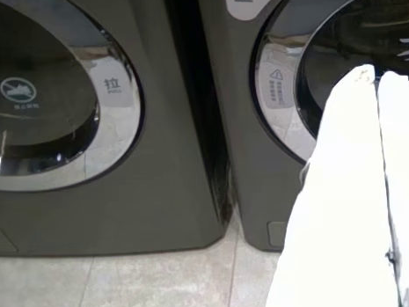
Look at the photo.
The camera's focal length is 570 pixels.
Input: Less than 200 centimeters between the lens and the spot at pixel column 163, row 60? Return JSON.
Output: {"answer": true}
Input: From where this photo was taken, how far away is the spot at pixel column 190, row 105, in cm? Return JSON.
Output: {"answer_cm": 106.0}
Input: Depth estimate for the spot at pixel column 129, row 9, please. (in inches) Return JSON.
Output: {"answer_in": 34.2}
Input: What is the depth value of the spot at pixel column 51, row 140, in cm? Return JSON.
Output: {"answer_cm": 113.3}
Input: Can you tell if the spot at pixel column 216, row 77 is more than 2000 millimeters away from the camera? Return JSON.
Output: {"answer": false}
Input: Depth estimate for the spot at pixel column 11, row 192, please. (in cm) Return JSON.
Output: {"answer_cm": 125.7}
